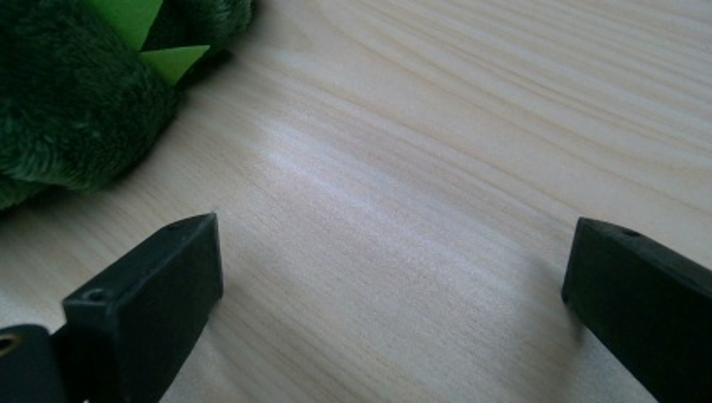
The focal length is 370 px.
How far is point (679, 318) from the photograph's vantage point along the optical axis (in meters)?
0.058

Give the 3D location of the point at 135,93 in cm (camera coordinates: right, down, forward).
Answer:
(-6.4, -3.2, 10.6)

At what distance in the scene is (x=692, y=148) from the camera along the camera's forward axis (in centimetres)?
12.0

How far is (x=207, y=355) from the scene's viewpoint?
0.091 m

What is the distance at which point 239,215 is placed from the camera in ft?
0.357

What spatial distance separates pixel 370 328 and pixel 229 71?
10.5 centimetres

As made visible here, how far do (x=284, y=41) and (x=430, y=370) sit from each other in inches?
4.98

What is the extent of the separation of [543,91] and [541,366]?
9.4 cm

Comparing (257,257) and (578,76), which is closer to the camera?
(257,257)

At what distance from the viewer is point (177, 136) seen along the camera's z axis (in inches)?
4.80

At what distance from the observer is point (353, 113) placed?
0.415 feet

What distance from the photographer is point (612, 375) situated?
89mm

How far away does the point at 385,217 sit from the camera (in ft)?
0.356

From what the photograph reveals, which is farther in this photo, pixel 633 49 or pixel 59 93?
pixel 633 49

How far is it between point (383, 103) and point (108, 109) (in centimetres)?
8.4

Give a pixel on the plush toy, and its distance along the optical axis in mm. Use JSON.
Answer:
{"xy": [76, 101], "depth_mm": 94}

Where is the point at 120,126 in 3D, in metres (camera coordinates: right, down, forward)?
(-0.068, -0.021, 0.104)

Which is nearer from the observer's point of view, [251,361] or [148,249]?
[148,249]
